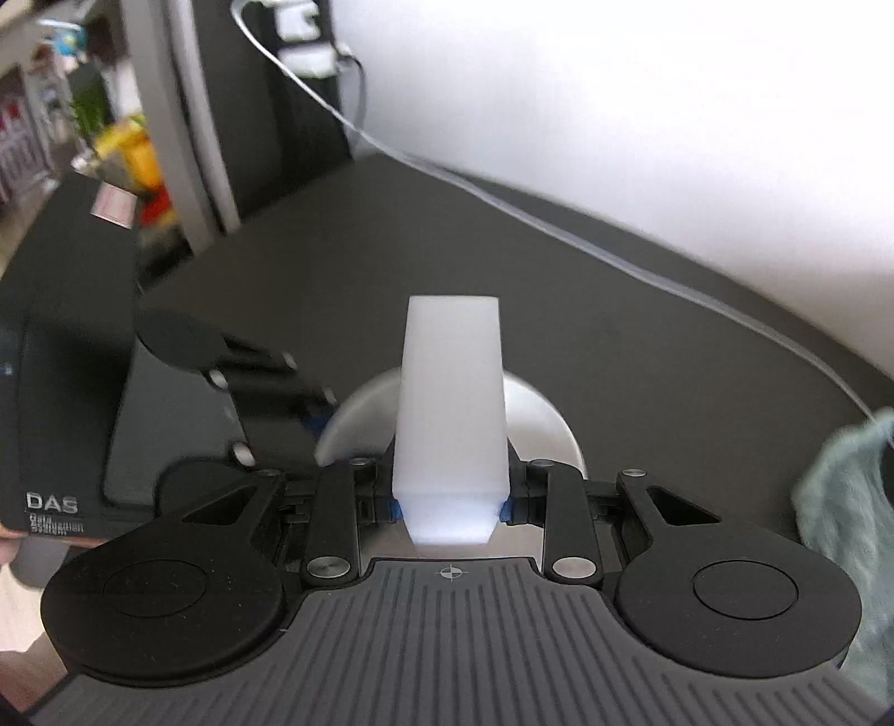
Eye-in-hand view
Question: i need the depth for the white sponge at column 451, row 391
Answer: About 4.5 inches.

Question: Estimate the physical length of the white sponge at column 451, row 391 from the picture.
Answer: About 3.1 inches.

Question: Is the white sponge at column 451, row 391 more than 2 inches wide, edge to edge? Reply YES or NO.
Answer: NO.

